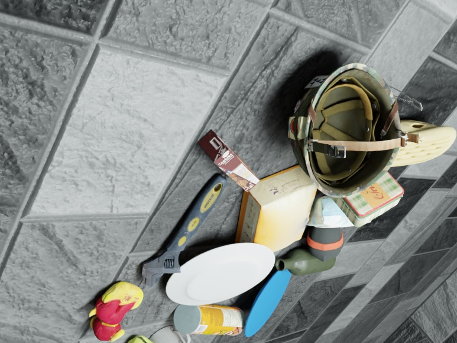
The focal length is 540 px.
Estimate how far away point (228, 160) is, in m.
0.914
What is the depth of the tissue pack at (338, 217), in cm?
119.0
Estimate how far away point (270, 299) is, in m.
1.453
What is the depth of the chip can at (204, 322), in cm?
133.6
